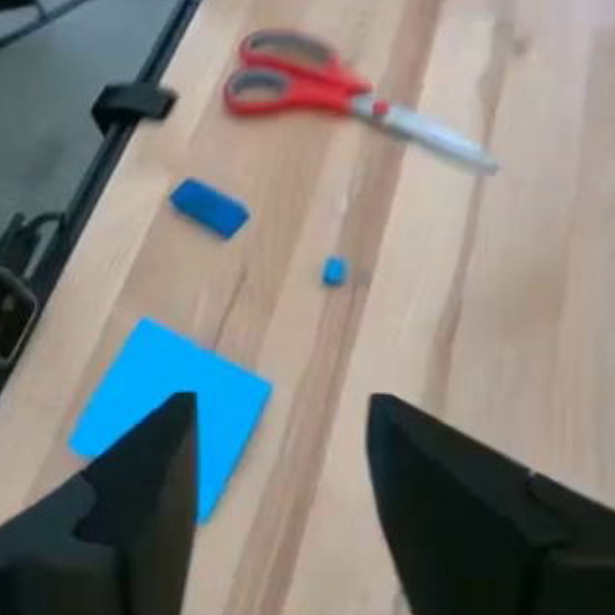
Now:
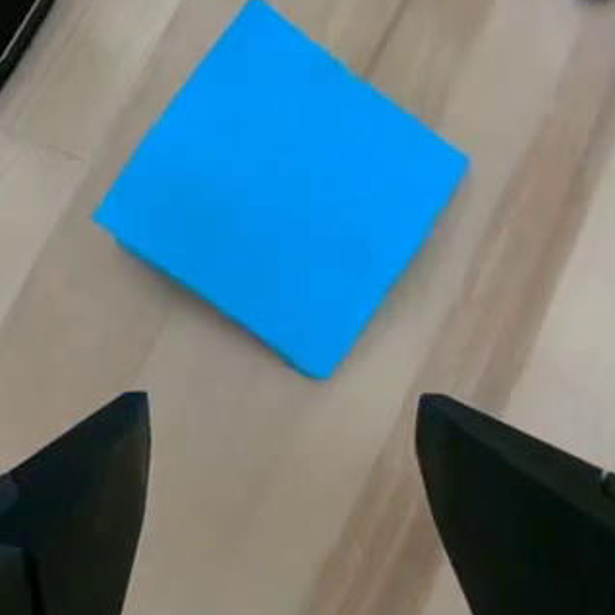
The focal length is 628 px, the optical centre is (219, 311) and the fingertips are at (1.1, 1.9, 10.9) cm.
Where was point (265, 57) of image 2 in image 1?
[155, 346]
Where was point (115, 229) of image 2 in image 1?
[80, 450]
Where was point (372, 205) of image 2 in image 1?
[217, 421]
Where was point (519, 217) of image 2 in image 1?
[302, 414]
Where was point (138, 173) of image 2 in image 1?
[90, 419]
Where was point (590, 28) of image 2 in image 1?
[330, 302]
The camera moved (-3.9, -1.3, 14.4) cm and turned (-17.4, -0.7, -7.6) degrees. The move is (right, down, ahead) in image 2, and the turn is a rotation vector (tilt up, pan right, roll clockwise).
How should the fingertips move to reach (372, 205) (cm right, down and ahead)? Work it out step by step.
Same point in image 1: (217, 421)
Lens distortion: small
Without the rotation = (217, 421) rotated by (17.4, 0.7, 7.6) degrees = (223, 229)
Shift in x = 223 - 372 = -149 px
Pixels from centre = 223 - 219 = 4 px
Depth = (focal length * move right - pixels from centre * move ahead) / shift = (628 * (-3.9) - 4 * 14.4) / (-149) = (-2449.2 - 57.6) / (-149) = -2506.8 / (-149) = 16.8 cm
Right of the camera = (x - centre x) * depth / focal length = (372 - 219) * 16.8 / 628 = 4.1 cm
Down from the camera = (y - centre y) * depth / focal length = (205 - 311) * 16.8 / 628 = -2.8 cm
From the fingertips = (right, down, depth) - fingertips = (4.1, -2.8, 16.8) - (1.1, 1.9, 10.9) = (3.0, -4.7, 5.9) cm
Would the fingertips close on that exact spot? no
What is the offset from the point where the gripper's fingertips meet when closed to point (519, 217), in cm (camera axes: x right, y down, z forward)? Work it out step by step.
Same point in image 1: (302, 414)
Lens distortion: small
Without the rotation = (302, 414) rotated by (17.4, 0.7, 7.6) degrees = (308, 233)
Shift in x = 308 - 519 = -211 px
Pixels from centre = 308 - 219 = 89 px
Depth = (focal length * move right - pixels from centre * move ahead) / shift = (628 * (-3.9) - 89 * 14.4) / (-211) = (-2449.2 - 1281.6) / (-211) = -3730.8 / (-211) = 17.7 cm
Right of the camera = (x - centre x) * depth / focal length = (519 - 219) * 17.7 / 628 = 8.5 cm
Down from the camera = (y - centre y) * depth / focal length = (217 - 311) * 17.7 / 628 = -2.6 cm
From the fingertips = (right, down, depth) - fingertips = (8.5, -2.6, 17.7) - (1.1, 1.9, 10.9) = (7.4, -4.5, 6.8) cm
Would the fingertips close on that exact spot? no
